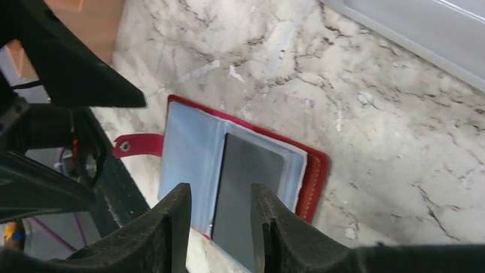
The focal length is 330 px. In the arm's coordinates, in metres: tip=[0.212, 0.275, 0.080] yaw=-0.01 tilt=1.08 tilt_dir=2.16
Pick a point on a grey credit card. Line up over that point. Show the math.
Grey credit card: at (253, 164)
Where the gripper would land: (295, 176)
Error right in the picture ≈ -0.031 m
Error up in the picture ≈ 0.005 m
Picture right, in the arm's axes = (cos(yaw), sin(yaw)) = (cos(-0.01), sin(-0.01)) = (1.000, -0.010)
Picture up, in the arm's axes = (-sin(yaw), cos(yaw)) = (0.010, 1.000)
Move = error right × picture right + error up × picture up = -0.031 × (1.000, -0.010) + 0.005 × (0.010, 1.000) = (-0.031, 0.005) m
New position = tip + move = (0.212, 0.275) + (-0.031, 0.005) = (0.181, 0.280) m
Distance to move = √((-0.031)² + 0.005²) = 0.031 m
Already lined up (within 0.02 m)? 0.031 ≥ 0.02, so no
